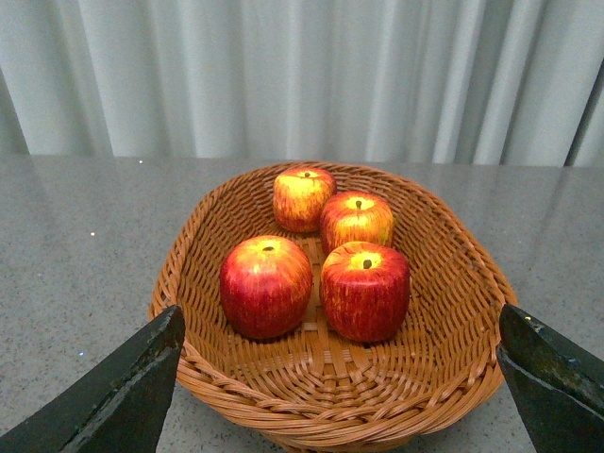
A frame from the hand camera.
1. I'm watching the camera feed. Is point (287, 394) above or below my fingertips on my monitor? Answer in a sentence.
In the photo, point (287, 394) is below the fingertips.
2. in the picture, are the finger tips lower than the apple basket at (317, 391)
No.
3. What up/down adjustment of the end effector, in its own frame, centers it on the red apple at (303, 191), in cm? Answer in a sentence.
For the arm to point straight at the red apple at (303, 191), its up/down shift in the end effector's frame is 8.4 cm down.
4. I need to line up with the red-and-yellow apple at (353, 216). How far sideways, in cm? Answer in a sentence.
To line the gripper up with the red-and-yellow apple at (353, 216), it needs to move 3.6 cm to the right.
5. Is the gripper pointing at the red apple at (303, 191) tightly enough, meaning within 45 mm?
no
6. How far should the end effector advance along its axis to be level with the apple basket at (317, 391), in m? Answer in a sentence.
Looking down the gripper's axis, the fingertips are behind the apple basket at (317, 391) by 0.078 m.
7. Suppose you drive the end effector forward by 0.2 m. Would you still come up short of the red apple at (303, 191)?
yes
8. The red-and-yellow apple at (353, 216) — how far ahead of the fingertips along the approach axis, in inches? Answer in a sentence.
The approach depth from the fingertips to the red-and-yellow apple at (353, 216) is about 8.2 in.
